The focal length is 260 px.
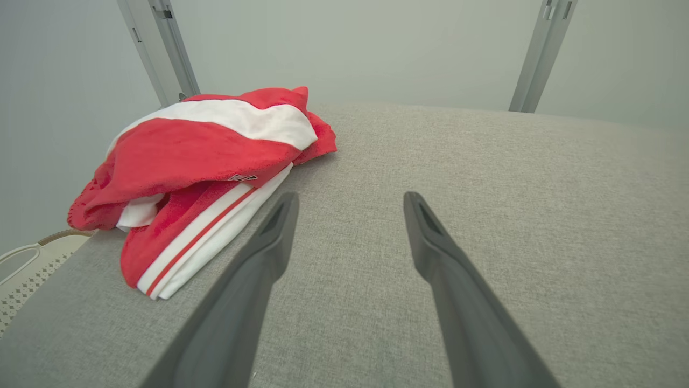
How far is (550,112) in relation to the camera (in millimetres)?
664

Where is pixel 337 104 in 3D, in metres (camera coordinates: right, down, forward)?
(-0.011, -0.139, 0.444)

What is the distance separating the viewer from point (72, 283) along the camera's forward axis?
0.671 feet

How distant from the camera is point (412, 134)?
33.5 centimetres

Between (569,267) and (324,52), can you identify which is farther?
(324,52)

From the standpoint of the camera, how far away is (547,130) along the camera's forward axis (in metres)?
0.34

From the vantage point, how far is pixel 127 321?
17.7 cm

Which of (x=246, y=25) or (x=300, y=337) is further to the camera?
(x=246, y=25)

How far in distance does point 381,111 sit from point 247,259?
37.5cm

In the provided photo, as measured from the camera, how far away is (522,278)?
17.8cm

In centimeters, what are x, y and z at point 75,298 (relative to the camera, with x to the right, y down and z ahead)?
(-21.1, 8.8, 19.4)

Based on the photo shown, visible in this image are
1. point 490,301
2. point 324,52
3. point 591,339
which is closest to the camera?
point 490,301

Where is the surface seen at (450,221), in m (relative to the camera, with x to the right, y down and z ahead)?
(0.089, 0.029, 0.219)

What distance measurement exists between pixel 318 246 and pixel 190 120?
146 millimetres

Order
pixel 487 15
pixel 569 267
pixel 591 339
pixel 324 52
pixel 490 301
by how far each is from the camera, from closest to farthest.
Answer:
1. pixel 490 301
2. pixel 591 339
3. pixel 569 267
4. pixel 487 15
5. pixel 324 52

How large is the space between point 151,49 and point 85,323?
2.770 ft

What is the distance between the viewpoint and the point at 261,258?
0.07 meters

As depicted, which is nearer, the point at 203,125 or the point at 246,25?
the point at 203,125

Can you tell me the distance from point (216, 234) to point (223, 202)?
2.5 cm

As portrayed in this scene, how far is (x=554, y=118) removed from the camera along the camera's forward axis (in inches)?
14.94

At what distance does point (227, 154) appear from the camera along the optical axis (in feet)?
0.66

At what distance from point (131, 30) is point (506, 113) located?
92.3 cm

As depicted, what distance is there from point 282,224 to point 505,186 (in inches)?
9.29
